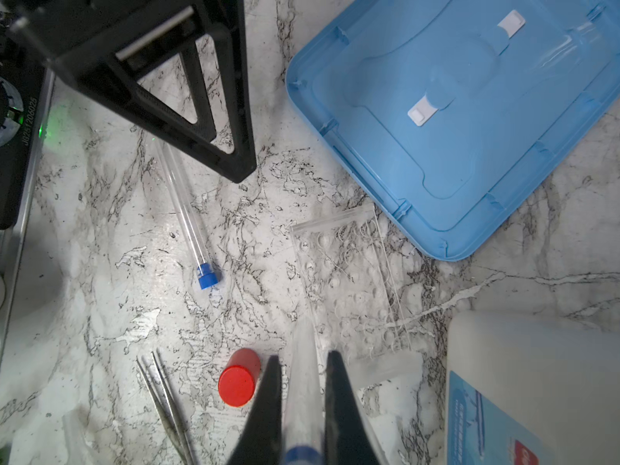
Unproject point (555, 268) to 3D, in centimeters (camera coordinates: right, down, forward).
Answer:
(24.2, 3.3, 27.3)

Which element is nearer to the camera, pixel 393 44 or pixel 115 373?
pixel 115 373

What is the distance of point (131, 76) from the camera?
0.08 m

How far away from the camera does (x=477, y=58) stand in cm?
27.5

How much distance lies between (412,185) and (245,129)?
0.622ft

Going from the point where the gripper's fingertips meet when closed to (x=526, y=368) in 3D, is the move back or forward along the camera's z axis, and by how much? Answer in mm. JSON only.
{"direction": "forward", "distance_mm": 70}

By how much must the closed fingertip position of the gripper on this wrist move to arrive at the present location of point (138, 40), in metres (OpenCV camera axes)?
(-0.048, -0.103, -0.019)

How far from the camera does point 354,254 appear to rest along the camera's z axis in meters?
0.26

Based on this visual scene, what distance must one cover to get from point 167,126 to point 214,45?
36 millimetres

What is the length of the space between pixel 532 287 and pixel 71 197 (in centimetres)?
45.6

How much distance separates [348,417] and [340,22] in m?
0.31

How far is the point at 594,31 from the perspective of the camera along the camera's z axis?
0.29 metres

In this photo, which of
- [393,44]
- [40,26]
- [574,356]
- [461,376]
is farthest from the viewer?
[393,44]

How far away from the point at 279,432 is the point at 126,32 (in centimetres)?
11.5

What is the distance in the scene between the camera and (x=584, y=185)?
0.925 ft

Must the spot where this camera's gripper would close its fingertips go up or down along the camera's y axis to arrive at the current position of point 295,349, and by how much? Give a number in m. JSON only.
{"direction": "down", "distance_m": 0.053}

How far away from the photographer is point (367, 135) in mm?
260

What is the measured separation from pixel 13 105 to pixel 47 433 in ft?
0.91

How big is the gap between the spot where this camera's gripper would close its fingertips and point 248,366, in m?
0.14

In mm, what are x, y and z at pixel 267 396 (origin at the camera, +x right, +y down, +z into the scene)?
(-12, 43, 74)

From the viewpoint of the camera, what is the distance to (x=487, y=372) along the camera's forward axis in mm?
196

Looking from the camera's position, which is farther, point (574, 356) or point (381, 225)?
point (381, 225)

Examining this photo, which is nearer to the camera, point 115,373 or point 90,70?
point 90,70

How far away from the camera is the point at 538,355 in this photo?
161 mm

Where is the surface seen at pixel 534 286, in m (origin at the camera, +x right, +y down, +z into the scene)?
(0.220, 0.049, 0.270)

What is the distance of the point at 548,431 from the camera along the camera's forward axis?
0.487ft

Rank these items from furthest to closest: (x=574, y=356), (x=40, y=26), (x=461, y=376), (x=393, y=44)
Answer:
1. (x=393, y=44)
2. (x=461, y=376)
3. (x=574, y=356)
4. (x=40, y=26)
